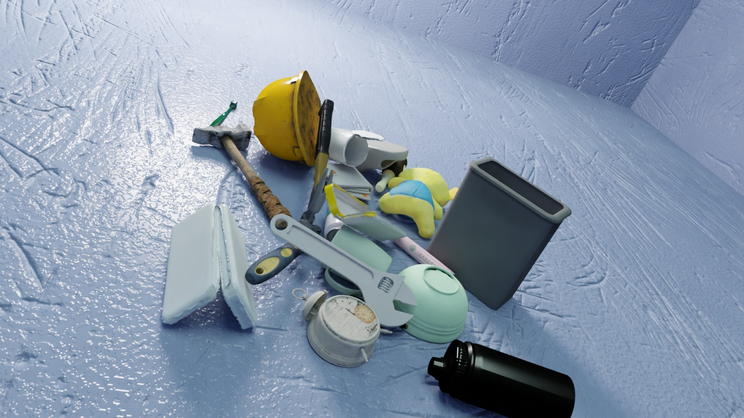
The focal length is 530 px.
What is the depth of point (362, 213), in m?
0.946
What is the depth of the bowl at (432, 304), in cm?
90.9
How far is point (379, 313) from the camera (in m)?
0.846
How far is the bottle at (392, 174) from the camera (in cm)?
126.9
